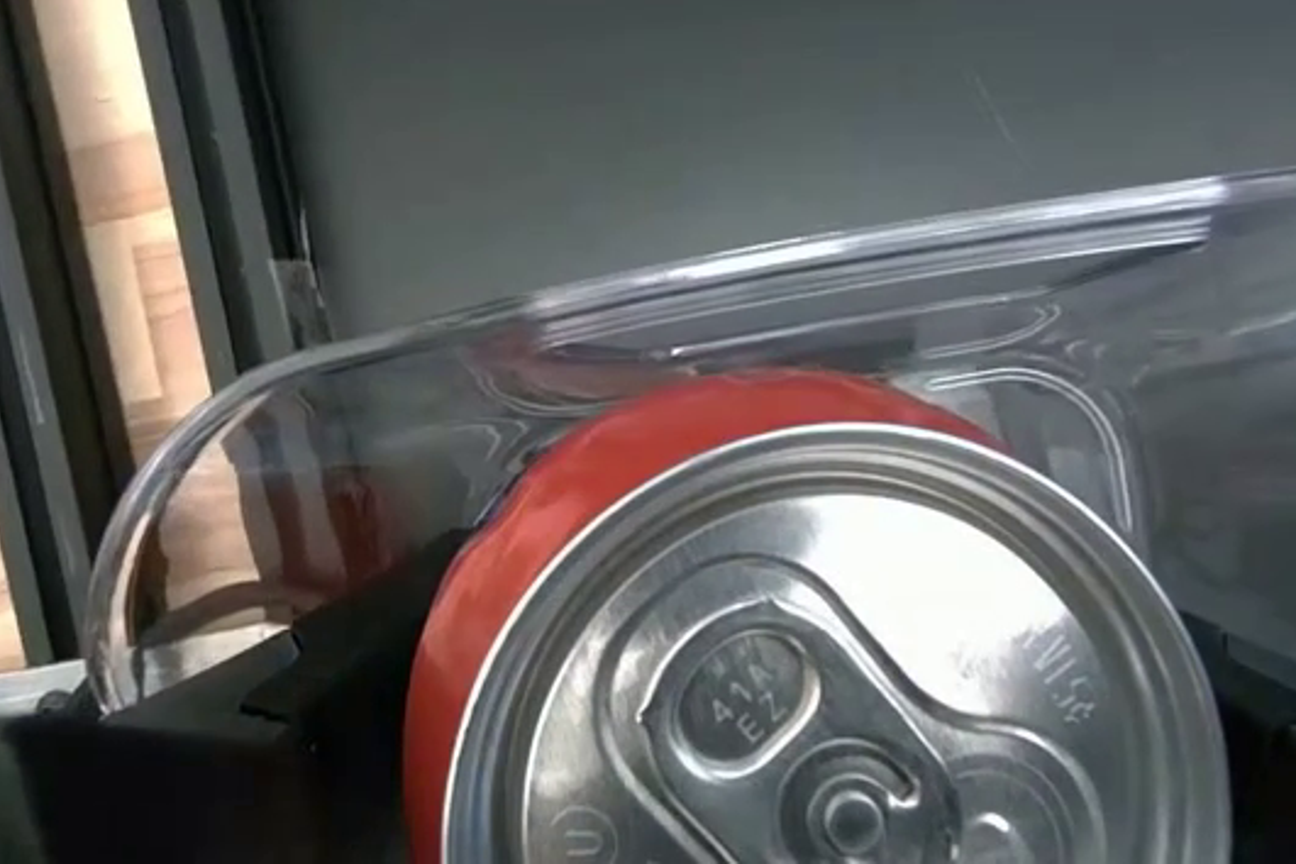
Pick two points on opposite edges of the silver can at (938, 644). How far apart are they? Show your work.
Physical size: about 5.7 cm
Edge pixels: (496, 644), (1189, 644)
Apparent size = 1189 - 496 = 693 px
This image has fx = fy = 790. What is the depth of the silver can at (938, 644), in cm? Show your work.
Distance = focal length * physical size / apparent size = 790 * 5.7 / 693 = 6.5 cm
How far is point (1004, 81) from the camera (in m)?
0.175
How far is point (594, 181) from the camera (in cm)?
17.9
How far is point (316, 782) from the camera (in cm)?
6.2
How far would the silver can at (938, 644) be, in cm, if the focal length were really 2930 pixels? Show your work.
Distance = focal length * physical size / apparent size = 2930 * 5.7 / 693 = 24.1 cm
